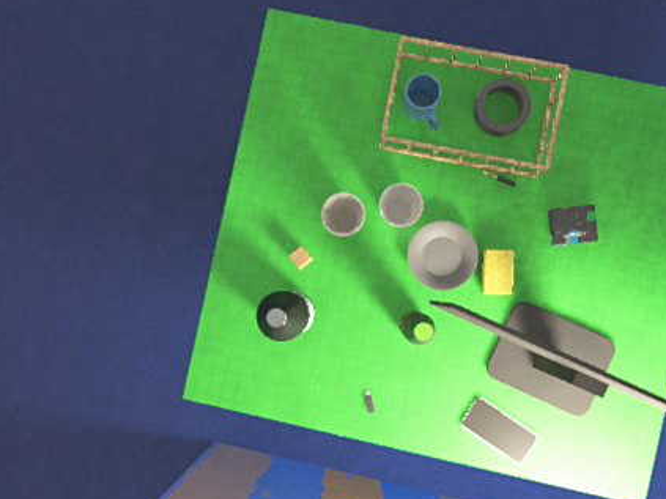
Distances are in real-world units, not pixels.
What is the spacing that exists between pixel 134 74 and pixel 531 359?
1.421 m

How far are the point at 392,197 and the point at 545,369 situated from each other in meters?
0.444

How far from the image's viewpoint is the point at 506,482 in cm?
204.0

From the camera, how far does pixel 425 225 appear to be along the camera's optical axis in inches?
57.05

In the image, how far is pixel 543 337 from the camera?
1.437 m

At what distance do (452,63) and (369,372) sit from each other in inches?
25.41

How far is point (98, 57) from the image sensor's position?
7.081 ft

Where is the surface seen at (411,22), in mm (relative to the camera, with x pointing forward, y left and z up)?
(2128, -228, 656)

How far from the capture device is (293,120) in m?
1.492

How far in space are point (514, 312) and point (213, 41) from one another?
124.5 centimetres

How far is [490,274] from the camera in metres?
1.429

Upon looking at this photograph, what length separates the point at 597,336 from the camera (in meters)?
1.433

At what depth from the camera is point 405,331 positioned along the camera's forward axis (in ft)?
4.301

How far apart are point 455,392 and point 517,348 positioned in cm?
15.1

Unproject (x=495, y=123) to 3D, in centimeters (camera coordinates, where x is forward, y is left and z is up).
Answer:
(142.7, -31.7, 24.5)

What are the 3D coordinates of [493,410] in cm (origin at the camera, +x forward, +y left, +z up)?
(143.4, -32.1, -32.1)

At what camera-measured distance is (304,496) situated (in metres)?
1.740
